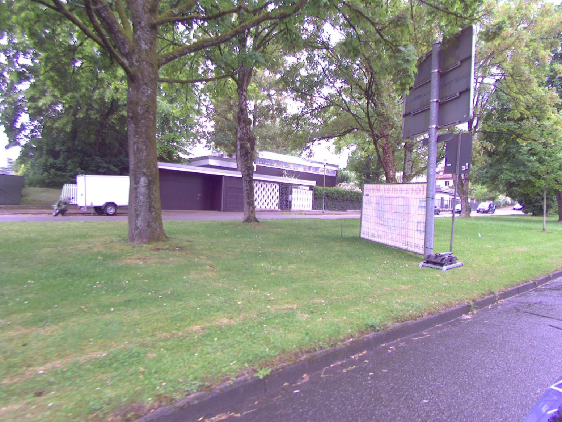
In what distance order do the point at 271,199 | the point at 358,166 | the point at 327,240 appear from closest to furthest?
1. the point at 327,240
2. the point at 271,199
3. the point at 358,166

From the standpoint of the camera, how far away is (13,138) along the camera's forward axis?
22.0 metres

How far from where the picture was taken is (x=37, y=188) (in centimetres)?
2071

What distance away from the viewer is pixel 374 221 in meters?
11.3

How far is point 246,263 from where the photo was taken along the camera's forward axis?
6923 millimetres

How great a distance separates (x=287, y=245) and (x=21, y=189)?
18421mm

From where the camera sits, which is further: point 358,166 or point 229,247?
point 358,166

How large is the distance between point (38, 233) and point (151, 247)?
3787mm

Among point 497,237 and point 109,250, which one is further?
point 497,237

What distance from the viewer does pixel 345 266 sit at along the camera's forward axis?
292 inches

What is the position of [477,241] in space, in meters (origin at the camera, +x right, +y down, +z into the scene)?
(6.64, 0.97, 12.29)

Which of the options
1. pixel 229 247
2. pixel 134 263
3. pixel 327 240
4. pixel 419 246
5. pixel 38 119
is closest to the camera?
pixel 134 263

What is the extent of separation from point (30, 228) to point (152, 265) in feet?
19.4

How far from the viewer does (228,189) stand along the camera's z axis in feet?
99.8

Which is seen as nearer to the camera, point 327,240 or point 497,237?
point 327,240

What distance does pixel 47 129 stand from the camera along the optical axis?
24.0m

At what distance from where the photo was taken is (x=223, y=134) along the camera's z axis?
3590 cm

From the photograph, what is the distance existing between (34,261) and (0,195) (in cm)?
1777

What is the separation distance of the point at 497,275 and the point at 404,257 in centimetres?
196

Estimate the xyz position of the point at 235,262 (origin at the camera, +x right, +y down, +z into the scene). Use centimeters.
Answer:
(-89, 97, 702)

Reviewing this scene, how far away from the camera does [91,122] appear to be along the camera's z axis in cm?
2206

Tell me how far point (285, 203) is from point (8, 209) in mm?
26824

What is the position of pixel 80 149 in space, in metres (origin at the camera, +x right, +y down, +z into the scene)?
(-13.50, -4.02, 23.95)
